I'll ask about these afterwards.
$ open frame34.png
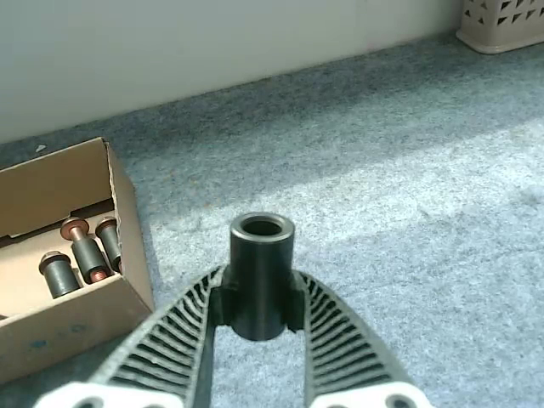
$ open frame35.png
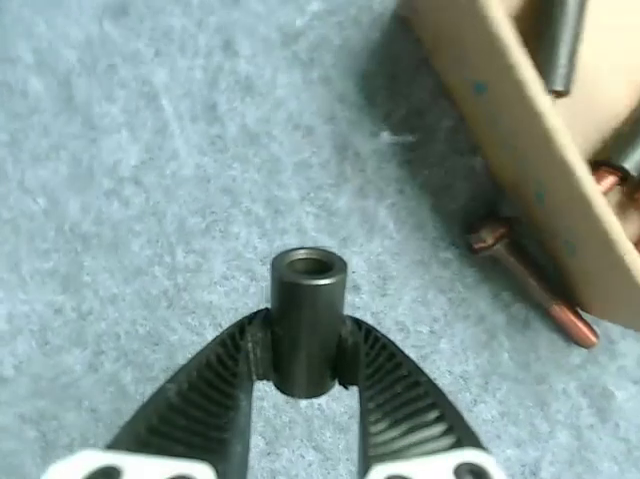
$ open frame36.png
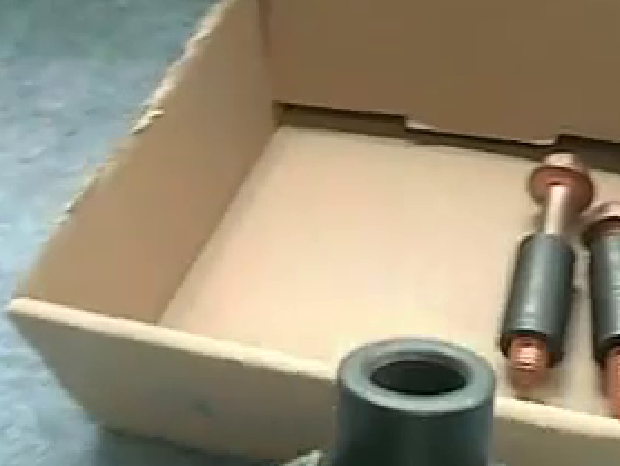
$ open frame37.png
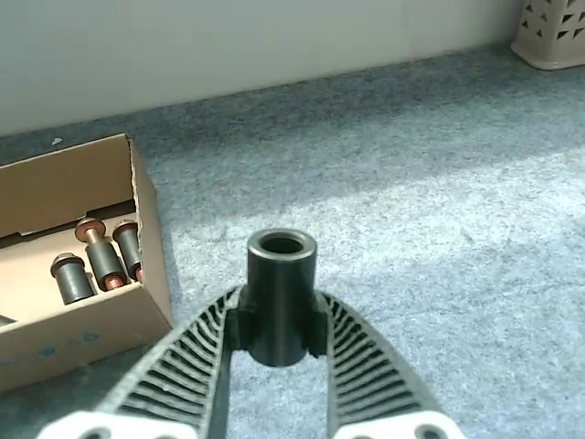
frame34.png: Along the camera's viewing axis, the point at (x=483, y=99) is 36.7 centimeters out.
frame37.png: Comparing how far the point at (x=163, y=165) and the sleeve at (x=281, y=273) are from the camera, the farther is the point at (x=163, y=165).
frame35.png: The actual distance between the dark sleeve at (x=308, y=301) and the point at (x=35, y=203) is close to 13.1 centimeters.
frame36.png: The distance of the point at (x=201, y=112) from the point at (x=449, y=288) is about 9.2 centimeters.
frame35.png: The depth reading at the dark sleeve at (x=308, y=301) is 10.4 centimeters.
